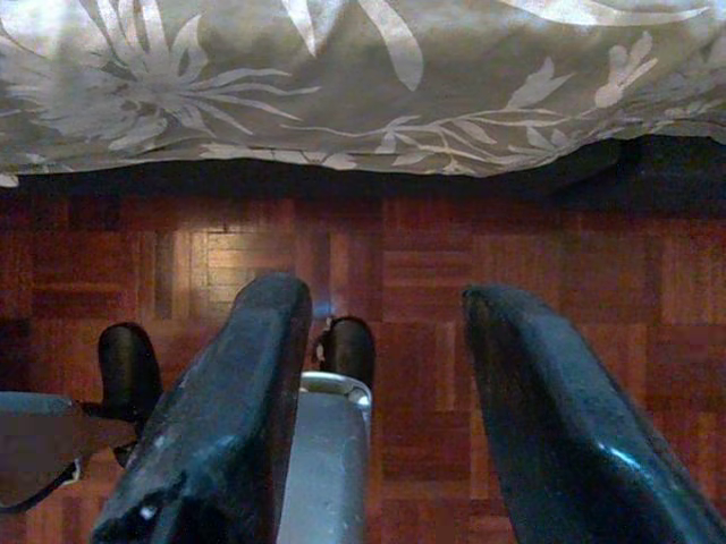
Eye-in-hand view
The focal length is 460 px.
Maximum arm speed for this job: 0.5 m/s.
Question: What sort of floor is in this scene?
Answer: A reddish-brown wooden parquet floor

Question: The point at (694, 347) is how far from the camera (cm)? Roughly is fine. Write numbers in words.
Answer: seventy-four centimetres

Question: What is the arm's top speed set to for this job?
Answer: 0.5 m/s

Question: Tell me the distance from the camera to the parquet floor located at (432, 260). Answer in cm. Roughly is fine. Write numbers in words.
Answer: seventy centimetres

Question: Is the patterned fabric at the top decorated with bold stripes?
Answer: No, the fabric has a pattern of pale leaves and flowers.

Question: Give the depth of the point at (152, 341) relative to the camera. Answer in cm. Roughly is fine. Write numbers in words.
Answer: sixty-eight centimetres

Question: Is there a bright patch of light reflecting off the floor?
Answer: Yes, a bright patch of light reflects off the floor on the left side.

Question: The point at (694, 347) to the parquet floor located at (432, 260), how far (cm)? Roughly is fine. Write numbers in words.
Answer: forty-six centimetres

